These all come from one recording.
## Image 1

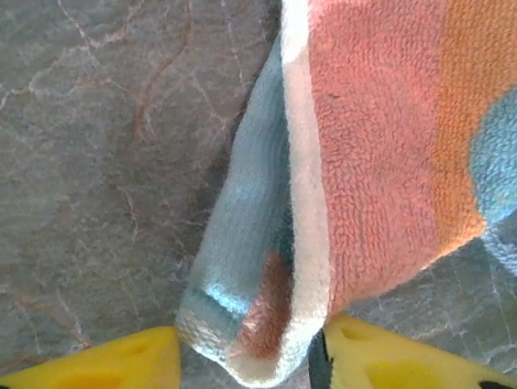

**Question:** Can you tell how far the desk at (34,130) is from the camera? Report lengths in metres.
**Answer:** Somewhere near 0.092 m.

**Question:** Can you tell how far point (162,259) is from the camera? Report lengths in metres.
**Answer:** Roughly 0.102 m from the viewpoint.

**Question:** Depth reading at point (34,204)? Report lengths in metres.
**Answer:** 0.093 m.

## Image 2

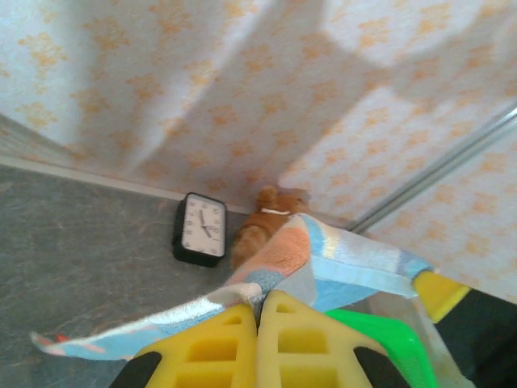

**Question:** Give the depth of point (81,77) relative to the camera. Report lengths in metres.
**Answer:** About 0.486 m from the camera.

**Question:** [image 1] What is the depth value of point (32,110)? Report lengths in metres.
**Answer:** I'd say 0.091 m.

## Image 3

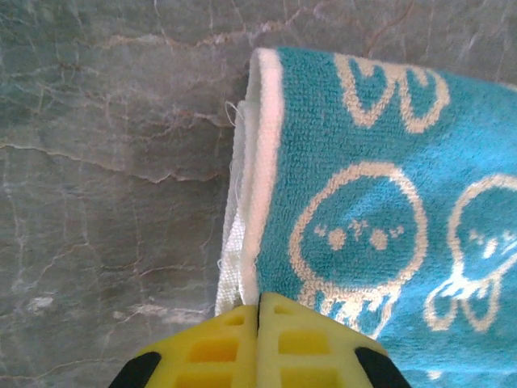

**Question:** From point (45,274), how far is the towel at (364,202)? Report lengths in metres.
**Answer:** My estimate is 0.107 m.

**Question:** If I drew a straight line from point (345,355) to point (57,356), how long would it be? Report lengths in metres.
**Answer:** Approximately 0.100 m.

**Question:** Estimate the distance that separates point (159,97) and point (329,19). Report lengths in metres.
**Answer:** 0.064 m

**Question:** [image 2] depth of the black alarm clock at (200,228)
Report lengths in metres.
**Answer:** The depth is 0.653 m.

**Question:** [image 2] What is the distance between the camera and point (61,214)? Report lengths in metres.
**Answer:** It's roughly 0.551 m from the lens.

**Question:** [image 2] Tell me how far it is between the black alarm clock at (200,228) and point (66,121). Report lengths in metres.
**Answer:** About 0.311 m, straight-line.

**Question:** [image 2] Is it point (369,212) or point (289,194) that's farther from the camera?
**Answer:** point (369,212)

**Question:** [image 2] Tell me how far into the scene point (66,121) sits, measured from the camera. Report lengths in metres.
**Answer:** 0.545 m, roughly.

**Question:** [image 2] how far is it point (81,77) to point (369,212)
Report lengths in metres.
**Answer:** Around 0.796 m.

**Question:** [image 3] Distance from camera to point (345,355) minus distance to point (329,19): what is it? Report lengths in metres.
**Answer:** Approximately -0.048 m.

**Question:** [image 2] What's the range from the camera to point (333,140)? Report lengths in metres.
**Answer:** Its depth is about 0.686 m.

